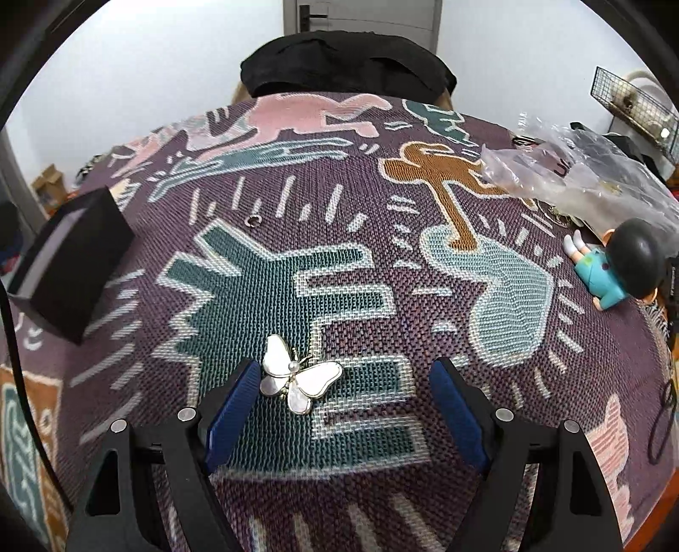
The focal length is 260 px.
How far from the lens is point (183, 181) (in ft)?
0.757

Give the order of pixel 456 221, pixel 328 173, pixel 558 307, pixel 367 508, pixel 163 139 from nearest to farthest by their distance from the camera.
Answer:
pixel 367 508, pixel 558 307, pixel 456 221, pixel 328 173, pixel 163 139

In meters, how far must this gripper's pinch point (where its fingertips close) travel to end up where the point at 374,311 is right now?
0.034

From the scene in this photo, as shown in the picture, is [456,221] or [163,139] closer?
[456,221]

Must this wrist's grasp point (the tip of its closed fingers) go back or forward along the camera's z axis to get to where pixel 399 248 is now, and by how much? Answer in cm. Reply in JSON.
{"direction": "forward", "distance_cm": 4.3}

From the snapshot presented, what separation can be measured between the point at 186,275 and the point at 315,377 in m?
0.115

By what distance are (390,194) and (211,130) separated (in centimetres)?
31.5

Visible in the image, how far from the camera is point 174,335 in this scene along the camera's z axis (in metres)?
0.130

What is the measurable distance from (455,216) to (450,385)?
153mm

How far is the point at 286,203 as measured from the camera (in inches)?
7.84

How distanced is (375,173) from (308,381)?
198mm

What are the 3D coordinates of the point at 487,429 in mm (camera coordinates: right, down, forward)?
(44, 42, 64)

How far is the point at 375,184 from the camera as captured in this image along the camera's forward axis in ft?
0.715

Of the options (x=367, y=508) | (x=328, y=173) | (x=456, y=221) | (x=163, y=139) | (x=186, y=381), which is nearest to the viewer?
(x=367, y=508)

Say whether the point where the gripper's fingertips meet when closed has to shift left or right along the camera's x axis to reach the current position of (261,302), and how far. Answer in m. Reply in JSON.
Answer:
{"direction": "left", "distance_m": 0.048}

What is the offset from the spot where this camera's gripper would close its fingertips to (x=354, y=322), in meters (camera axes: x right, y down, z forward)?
(0.004, -0.020, 0.010)

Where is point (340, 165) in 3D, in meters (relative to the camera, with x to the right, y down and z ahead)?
(-0.003, -0.124, 0.235)

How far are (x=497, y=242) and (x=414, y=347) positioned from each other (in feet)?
0.388

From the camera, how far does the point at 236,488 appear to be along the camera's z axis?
0.086 metres

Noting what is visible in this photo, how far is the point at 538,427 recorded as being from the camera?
5.9 centimetres

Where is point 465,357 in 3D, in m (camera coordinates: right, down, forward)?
(0.066, 0.035, 0.127)

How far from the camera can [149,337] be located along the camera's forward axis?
128 mm

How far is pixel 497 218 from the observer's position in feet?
0.653

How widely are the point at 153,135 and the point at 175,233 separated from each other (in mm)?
317

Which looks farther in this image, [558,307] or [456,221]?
[456,221]

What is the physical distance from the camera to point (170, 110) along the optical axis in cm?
105.4

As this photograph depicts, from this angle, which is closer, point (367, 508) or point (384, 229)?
point (367, 508)
